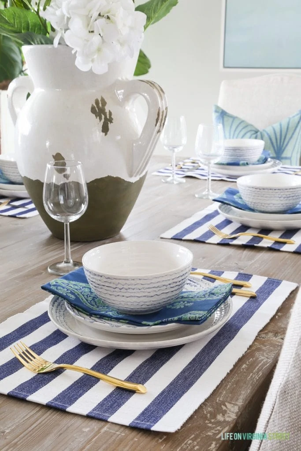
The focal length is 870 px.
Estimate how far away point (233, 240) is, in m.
1.707
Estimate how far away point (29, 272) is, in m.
1.528
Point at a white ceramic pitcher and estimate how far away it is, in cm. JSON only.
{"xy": [85, 134], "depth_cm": 162.8}
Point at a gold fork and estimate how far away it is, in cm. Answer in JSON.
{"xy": [48, 367], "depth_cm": 116.0}
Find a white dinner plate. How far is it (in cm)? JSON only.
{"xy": [135, 339], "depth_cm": 121.1}
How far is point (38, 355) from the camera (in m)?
1.193
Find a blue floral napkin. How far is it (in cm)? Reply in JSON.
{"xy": [168, 314], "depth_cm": 124.2}
